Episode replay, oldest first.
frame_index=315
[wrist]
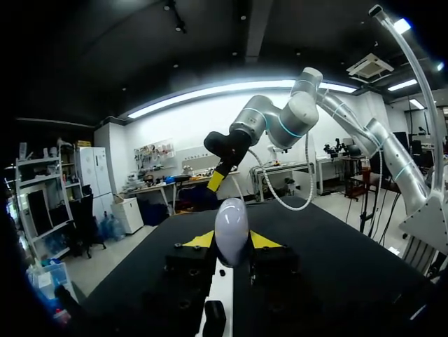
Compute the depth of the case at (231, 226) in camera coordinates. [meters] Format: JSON {"answer_m": 0.10}
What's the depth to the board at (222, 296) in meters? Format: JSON {"answer_m": 0.20}
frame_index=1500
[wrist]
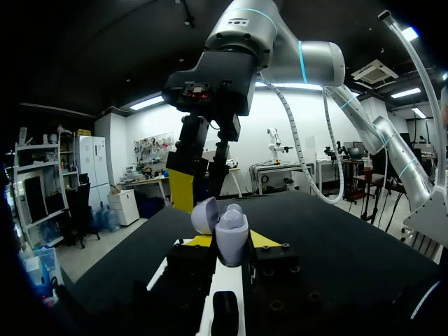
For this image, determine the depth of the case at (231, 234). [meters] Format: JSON {"answer_m": 0.09}
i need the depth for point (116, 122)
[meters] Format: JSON {"answer_m": 2.67}
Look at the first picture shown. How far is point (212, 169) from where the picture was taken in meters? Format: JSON {"answer_m": 2.94}
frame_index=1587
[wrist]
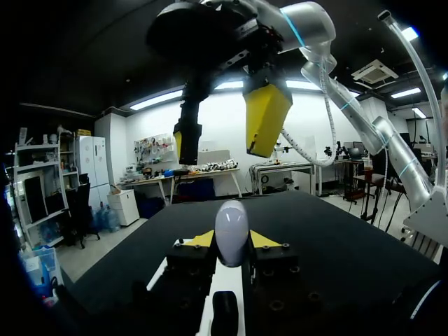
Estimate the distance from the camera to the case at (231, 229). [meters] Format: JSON {"answer_m": 0.09}
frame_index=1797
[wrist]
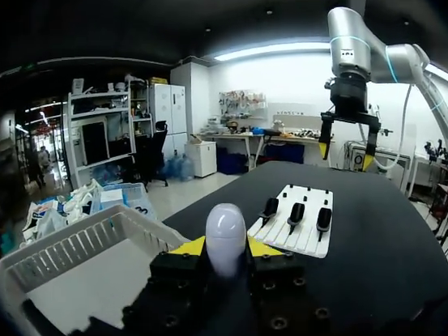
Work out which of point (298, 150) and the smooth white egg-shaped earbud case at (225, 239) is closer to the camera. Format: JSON {"answer": "smooth white egg-shaped earbud case at (225, 239)"}
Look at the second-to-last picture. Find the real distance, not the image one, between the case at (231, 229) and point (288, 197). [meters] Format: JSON {"answer_m": 0.58}
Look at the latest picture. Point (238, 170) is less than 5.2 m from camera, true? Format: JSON {"answer": true}
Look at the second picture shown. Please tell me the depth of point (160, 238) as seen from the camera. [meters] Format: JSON {"answer_m": 0.35}
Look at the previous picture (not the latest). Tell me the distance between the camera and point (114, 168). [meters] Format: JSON {"answer_m": 2.60}
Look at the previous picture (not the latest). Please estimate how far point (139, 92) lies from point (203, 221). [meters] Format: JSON {"answer_m": 3.62}
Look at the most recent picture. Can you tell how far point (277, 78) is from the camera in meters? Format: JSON {"answer_m": 2.99}
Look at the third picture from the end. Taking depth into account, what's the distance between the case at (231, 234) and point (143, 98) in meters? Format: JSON {"answer_m": 3.72}
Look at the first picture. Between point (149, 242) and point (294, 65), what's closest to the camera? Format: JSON {"answer": "point (149, 242)"}
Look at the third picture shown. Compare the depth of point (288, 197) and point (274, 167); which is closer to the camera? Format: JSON {"answer": "point (288, 197)"}
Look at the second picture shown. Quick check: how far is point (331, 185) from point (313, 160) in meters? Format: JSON {"answer_m": 1.29}
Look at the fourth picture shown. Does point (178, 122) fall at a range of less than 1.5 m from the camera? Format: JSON {"answer": false}
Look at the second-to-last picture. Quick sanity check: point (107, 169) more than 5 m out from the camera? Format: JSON {"answer": false}
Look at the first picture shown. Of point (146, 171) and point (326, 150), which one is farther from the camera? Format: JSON {"answer": "point (146, 171)"}
